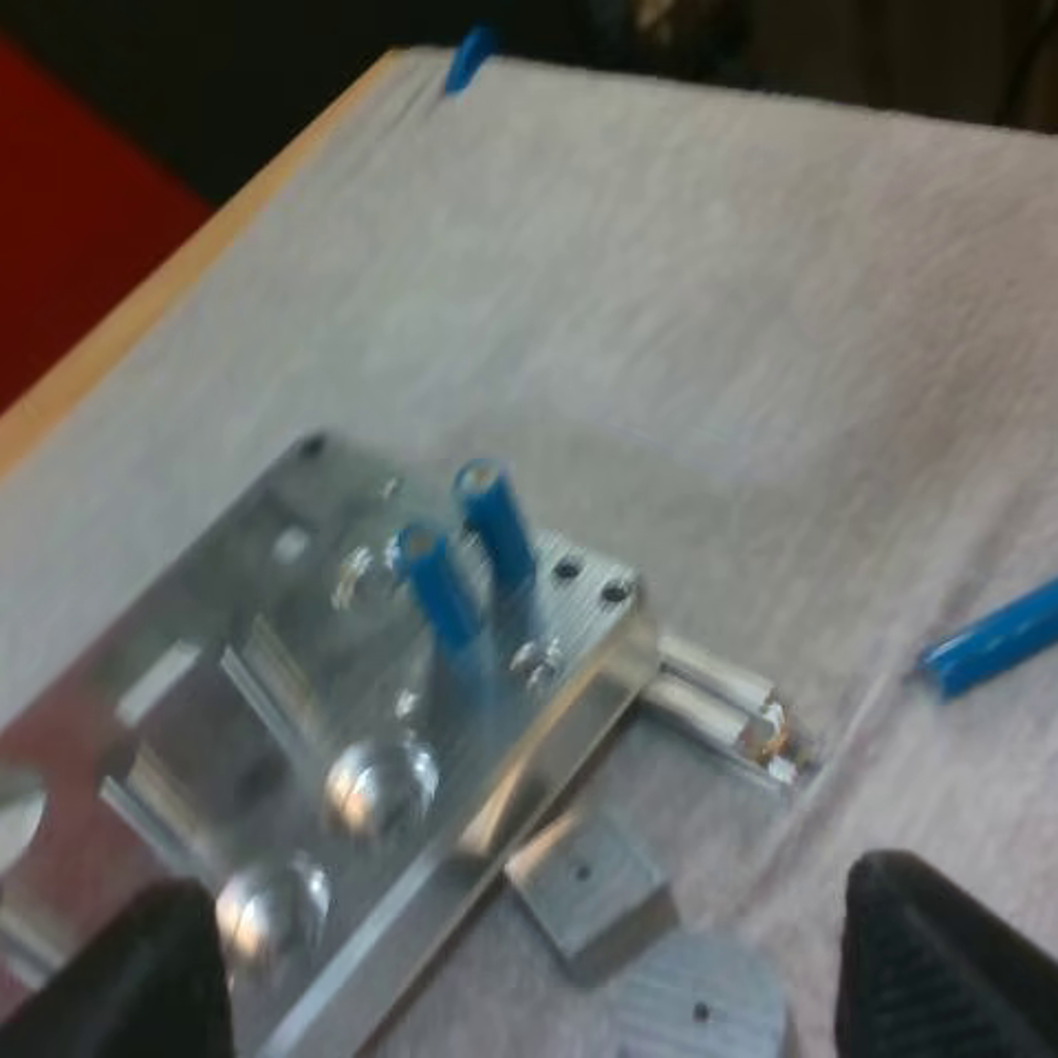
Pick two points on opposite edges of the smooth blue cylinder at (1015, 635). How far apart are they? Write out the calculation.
True size ≈ 1.9 cm
Endpoints: (1000, 608), (1028, 658)
Size in the image = √((1028 - 1000)² + (658 - 608)²) = 57 px
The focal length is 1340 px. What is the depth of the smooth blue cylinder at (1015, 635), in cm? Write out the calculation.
Depth = focal length × true size / size in the image = 1340 × 1.9 / 57 = 44.7 cm
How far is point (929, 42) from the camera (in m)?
1.54
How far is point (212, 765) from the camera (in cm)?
46.9
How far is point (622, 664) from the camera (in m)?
0.46
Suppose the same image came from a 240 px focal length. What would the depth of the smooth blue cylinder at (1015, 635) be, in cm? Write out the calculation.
Depth = focal length × true size / size in the image = 240 × 1.9 / 57 = 8.0 cm
